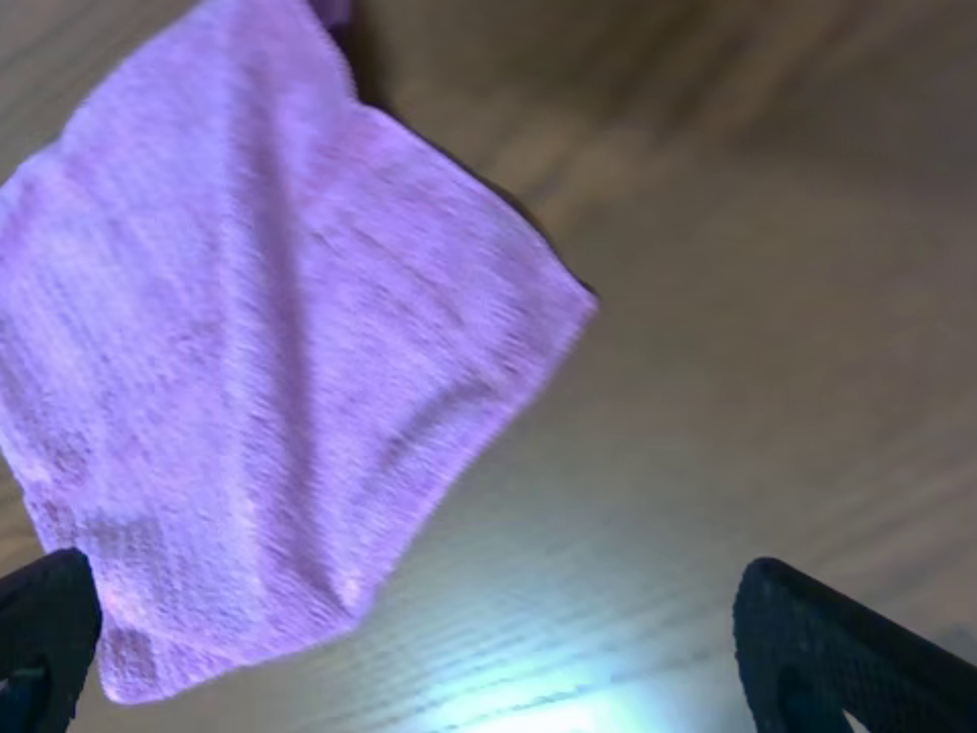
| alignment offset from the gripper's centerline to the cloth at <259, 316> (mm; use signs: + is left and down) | 67, 30 |
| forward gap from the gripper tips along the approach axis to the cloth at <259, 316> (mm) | 198 |
